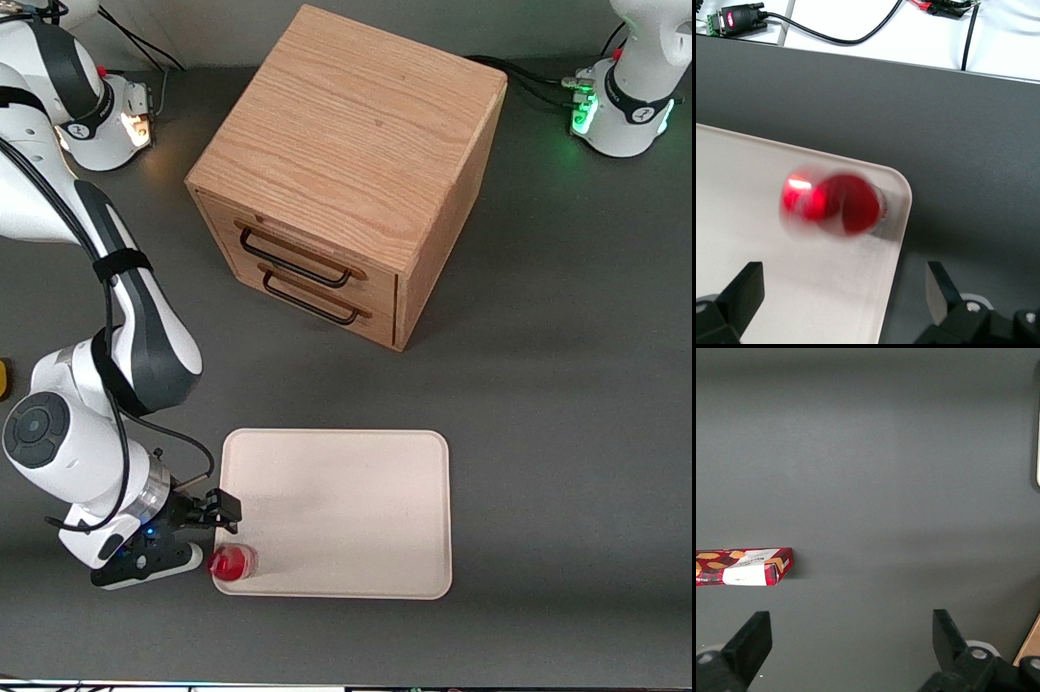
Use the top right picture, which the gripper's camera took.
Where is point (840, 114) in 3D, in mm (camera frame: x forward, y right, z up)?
(330, -33, 68)

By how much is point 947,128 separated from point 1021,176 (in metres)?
0.09

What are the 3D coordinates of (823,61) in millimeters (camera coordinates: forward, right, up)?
(342, -56, 137)

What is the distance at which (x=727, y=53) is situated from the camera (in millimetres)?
360

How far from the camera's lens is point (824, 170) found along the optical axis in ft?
1.06

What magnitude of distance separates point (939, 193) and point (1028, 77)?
177 mm

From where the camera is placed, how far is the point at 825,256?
0.31 meters

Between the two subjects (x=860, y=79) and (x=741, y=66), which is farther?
(x=741, y=66)

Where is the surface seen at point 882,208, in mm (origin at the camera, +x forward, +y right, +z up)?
(303, 16, -40)

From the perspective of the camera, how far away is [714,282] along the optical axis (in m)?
0.32

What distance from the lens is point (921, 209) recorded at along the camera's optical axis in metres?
0.31

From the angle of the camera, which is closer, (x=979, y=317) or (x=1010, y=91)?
(x=979, y=317)

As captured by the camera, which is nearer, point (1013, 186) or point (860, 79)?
point (1013, 186)

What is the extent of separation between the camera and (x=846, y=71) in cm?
33.7

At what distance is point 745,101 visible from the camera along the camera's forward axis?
34.7 centimetres

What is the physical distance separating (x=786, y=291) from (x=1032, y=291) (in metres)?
0.26

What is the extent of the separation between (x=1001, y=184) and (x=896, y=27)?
237 mm

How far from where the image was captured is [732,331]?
0.08m

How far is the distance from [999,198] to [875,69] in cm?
20.4

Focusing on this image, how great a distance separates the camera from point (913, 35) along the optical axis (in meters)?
0.36

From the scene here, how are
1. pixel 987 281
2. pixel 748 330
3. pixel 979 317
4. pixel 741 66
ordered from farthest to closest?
1. pixel 741 66
2. pixel 748 330
3. pixel 987 281
4. pixel 979 317

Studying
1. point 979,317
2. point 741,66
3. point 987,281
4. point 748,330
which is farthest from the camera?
point 741,66

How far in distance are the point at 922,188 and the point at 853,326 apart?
16.8 cm
